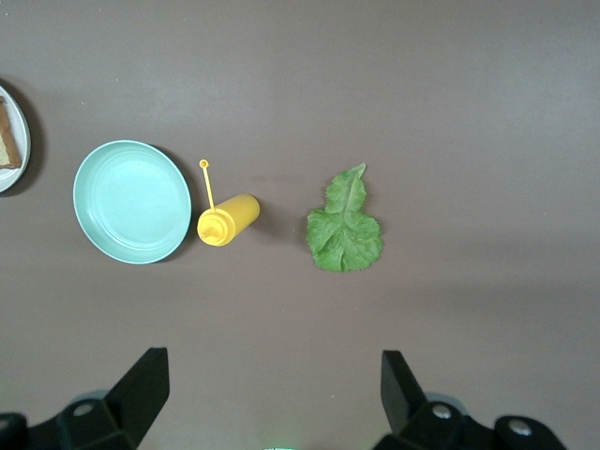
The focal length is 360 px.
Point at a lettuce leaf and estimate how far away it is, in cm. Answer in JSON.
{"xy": [346, 222], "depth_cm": 55.2}
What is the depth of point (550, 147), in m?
0.508
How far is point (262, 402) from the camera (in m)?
0.652
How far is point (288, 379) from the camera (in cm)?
63.5
